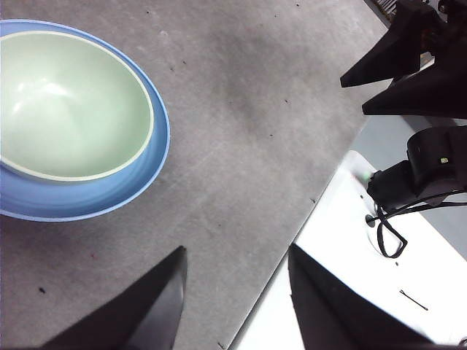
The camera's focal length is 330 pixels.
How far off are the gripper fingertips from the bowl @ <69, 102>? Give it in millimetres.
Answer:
243 millimetres
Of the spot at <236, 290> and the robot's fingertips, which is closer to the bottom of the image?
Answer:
the spot at <236, 290>
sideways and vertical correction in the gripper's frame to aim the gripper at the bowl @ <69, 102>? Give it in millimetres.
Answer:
left 149 millimetres / up 29 millimetres
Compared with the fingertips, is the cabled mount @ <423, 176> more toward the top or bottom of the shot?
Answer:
top
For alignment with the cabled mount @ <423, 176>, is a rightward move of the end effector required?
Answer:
yes
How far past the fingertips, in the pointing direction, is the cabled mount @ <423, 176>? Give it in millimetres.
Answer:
284 millimetres
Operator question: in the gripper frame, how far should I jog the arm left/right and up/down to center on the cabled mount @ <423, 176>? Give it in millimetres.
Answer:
right 229 millimetres / down 75 millimetres
